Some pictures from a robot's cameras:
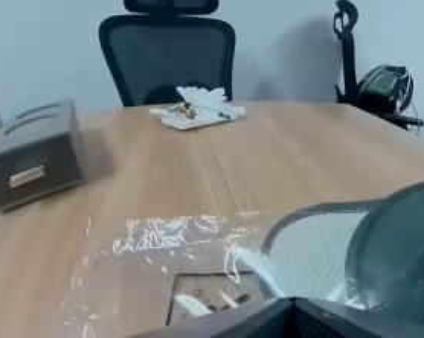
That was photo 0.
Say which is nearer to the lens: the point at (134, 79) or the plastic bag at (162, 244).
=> the plastic bag at (162, 244)
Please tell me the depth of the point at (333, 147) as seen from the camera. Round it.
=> 35 centimeters
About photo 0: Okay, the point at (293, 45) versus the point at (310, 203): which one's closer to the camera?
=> the point at (310, 203)
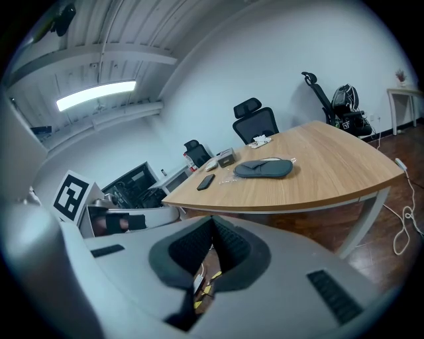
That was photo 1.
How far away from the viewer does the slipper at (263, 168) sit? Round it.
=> 37 centimeters
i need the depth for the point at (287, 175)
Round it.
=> 30 centimeters
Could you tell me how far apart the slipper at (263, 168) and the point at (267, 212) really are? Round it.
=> 18 centimeters
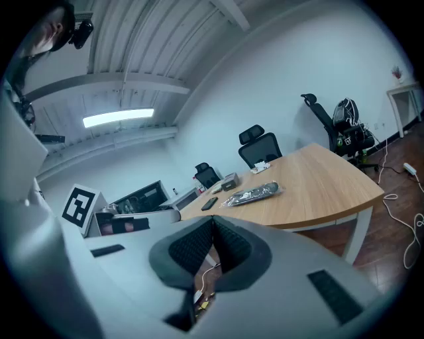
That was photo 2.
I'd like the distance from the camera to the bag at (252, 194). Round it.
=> 45 centimeters
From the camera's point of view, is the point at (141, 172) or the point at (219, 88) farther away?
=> the point at (141, 172)
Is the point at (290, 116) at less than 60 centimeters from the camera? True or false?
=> false
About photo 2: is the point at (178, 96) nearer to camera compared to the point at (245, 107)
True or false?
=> false
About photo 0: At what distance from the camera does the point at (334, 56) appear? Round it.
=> 134 centimeters
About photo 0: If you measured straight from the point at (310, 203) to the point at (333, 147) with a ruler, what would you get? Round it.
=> 18 centimeters
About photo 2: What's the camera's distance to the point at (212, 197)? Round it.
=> 85 centimeters
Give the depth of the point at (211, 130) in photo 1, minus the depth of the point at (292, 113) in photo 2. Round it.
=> 80 centimeters
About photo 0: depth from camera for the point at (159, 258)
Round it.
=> 18 centimeters
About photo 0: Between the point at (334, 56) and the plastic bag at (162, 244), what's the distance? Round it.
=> 165 centimeters
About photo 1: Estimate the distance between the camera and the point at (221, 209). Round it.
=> 36 centimeters
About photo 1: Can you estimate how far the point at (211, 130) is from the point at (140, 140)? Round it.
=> 201 centimeters
